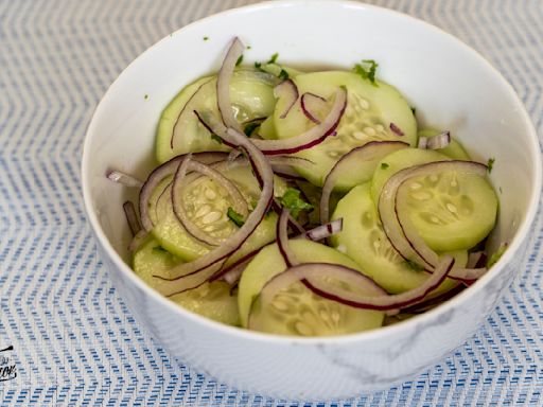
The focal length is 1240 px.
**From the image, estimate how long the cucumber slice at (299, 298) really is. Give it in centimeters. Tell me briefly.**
End to end, the cucumber slice at (299, 298) spans about 4.7 cm.

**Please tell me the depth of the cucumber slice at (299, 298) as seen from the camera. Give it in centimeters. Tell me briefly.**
Measured from the camera, the cucumber slice at (299, 298) is 39.5 cm away.

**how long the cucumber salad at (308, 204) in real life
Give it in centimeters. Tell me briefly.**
The span of the cucumber salad at (308, 204) along its longest direction is 13.5 cm.

